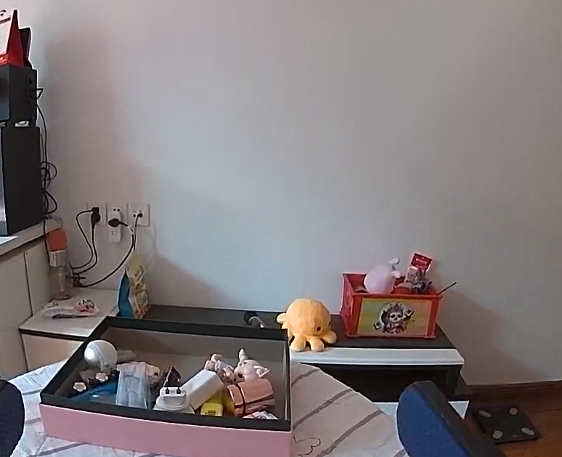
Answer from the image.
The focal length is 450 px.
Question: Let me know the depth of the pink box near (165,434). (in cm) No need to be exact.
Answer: 42 centimeters

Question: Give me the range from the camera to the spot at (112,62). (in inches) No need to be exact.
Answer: 60 inches

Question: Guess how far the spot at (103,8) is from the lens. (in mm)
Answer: 1479 millimeters

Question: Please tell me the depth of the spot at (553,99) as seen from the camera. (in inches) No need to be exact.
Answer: 62 inches

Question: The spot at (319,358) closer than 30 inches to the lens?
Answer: no

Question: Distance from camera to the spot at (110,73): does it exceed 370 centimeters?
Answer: no

